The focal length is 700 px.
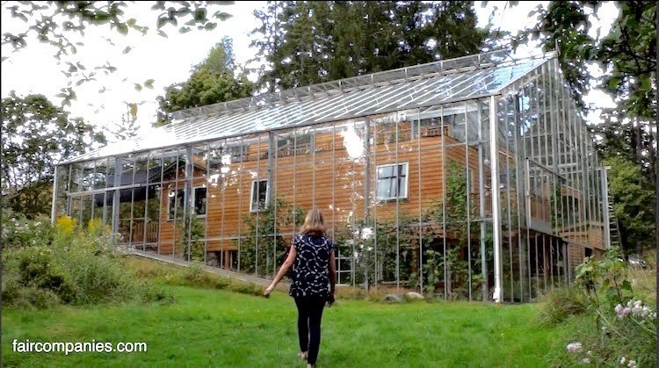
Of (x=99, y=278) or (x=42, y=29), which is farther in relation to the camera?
(x=99, y=278)

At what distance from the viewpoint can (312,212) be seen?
265 inches

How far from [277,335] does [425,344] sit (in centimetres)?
194

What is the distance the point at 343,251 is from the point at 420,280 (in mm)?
2160

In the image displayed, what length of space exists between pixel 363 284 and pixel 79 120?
9401 mm

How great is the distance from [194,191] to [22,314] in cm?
1105

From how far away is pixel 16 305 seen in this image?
9641 millimetres

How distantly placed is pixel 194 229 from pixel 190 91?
14.4 meters

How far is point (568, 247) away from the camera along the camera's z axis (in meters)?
19.2

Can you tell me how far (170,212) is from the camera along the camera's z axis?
2048cm

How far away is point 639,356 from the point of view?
19.0 ft

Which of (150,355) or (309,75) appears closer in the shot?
(150,355)

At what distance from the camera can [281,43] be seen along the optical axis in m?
8.20

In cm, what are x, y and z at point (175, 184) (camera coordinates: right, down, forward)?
(-456, 0, 2056)

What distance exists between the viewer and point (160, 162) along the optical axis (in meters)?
21.3

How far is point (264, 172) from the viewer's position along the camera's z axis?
62.2ft

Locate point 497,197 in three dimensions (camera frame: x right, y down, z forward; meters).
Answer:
(3.68, 0.29, 15.19)

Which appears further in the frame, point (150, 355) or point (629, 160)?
point (629, 160)

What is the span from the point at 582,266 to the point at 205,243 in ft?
45.4

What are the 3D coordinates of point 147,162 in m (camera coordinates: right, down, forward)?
(-5.67, -0.68, 21.61)

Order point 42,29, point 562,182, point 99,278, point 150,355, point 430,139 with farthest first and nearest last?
point 562,182 → point 430,139 → point 99,278 → point 150,355 → point 42,29

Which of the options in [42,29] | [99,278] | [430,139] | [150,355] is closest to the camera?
[42,29]

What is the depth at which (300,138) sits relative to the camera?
18.6m
